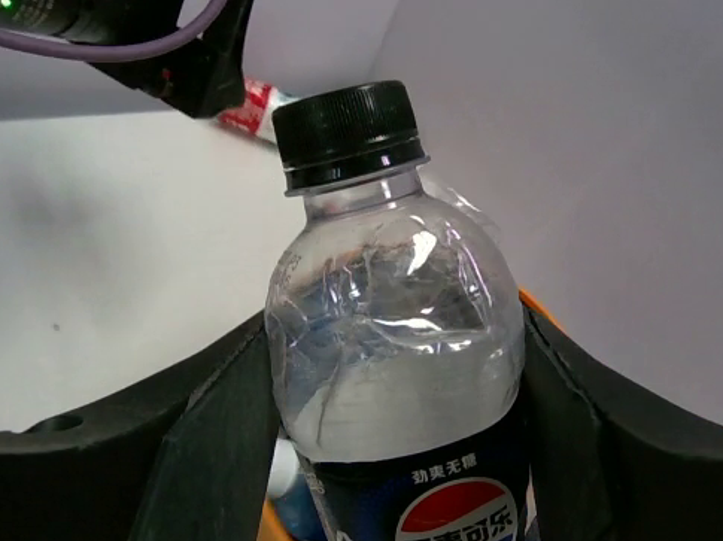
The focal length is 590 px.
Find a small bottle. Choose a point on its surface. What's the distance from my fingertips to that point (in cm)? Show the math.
Where the fingertips would meet: pixel (404, 321), depth ≈ 14.9 cm
Small bottle: pixel (394, 310), depth ≈ 11.0 cm
Ahead = object depth - fingertip depth = 11.0 - 14.9 = -3.9 cm
Right of the fingertips ≈ 0.0 cm
Down from the fingertips ≈ -0.6 cm
Total distance = √(ahead² + right² + down²) = √((-3.9)² + 0.0² + (-0.6)²) = 3.9 cm
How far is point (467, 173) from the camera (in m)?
0.78
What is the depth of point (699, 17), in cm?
51.9
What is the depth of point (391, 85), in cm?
12.2
